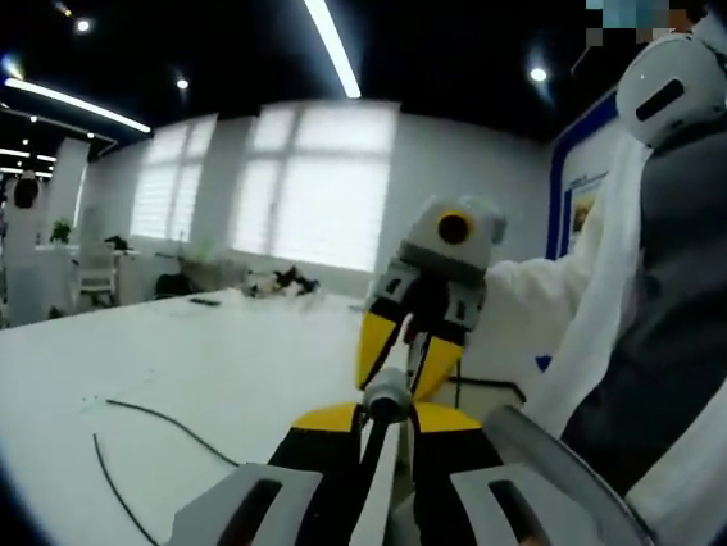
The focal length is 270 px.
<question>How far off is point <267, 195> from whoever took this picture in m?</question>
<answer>Approximately 2.59 m</answer>
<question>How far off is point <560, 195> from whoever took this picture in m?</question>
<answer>Approximately 1.92 m</answer>
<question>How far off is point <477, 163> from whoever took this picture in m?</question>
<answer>Approximately 2.23 m</answer>
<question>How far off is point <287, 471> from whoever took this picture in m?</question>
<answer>Approximately 0.06 m</answer>
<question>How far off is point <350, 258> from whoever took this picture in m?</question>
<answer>Approximately 2.48 m</answer>
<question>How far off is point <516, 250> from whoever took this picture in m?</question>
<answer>Approximately 2.19 m</answer>
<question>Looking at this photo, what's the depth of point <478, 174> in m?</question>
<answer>Approximately 2.23 m</answer>
